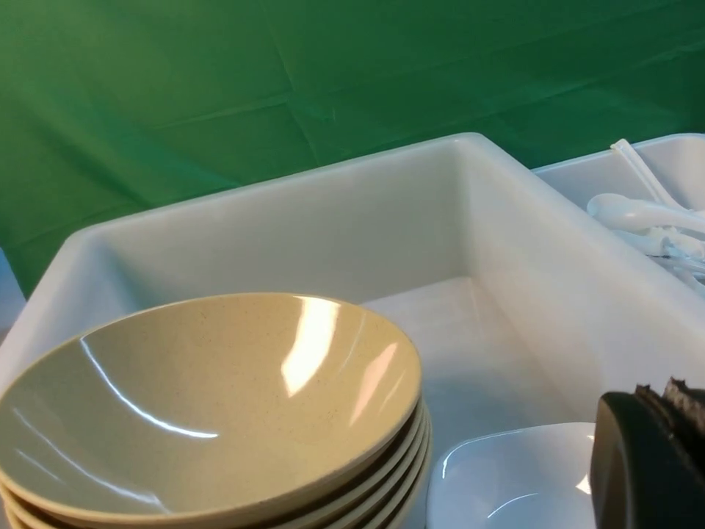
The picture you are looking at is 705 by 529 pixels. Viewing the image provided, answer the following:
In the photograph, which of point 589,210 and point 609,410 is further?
point 589,210

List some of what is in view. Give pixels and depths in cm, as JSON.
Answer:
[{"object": "plate", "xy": [510, 478], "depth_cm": 37.5}]

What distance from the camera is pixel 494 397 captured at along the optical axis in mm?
516

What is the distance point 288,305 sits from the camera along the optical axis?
0.46 meters

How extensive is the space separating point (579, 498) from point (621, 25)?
0.48 m

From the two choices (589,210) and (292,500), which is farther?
(589,210)

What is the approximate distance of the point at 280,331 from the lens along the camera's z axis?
455mm

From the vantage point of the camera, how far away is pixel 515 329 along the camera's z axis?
0.59 m

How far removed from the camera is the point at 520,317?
1.871 ft

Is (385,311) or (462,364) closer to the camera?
(462,364)

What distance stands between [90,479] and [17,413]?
5.4 centimetres

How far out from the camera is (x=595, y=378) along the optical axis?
0.43 m

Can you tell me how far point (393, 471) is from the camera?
33.9 centimetres

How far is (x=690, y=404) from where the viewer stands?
103 mm

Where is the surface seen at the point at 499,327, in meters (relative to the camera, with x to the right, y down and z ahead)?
(0.135, 0.058, 0.602)

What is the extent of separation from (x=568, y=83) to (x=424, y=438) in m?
0.45

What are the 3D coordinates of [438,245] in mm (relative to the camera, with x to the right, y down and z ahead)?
(90, -20, 685)

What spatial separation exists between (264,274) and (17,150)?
27.1cm
